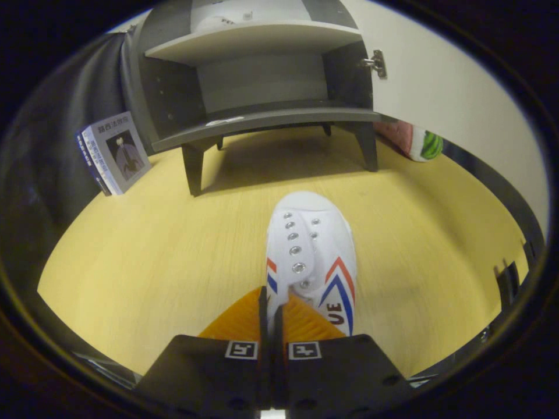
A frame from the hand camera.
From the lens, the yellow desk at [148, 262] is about one hundred eighty millimetres away.
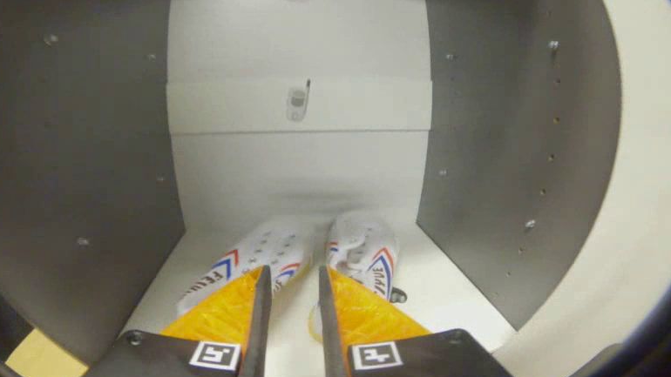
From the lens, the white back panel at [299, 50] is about two hundred ninety-three millimetres away.
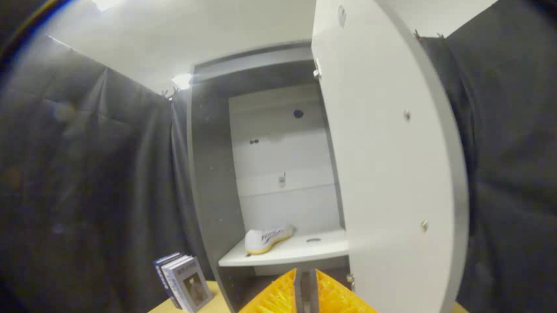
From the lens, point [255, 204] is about five hundred fifty-seven millimetres away.
